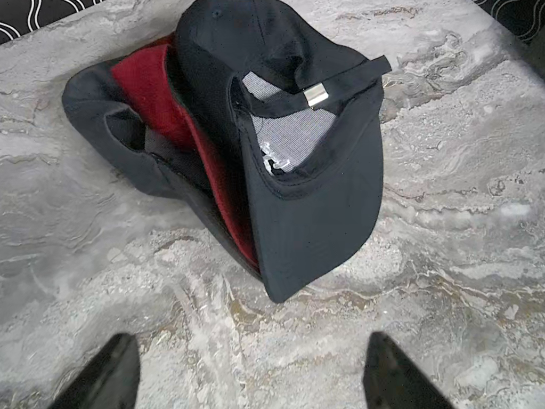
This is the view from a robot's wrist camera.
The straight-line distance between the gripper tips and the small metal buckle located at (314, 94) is 10.2 inches.
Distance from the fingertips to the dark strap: 10.7 inches.
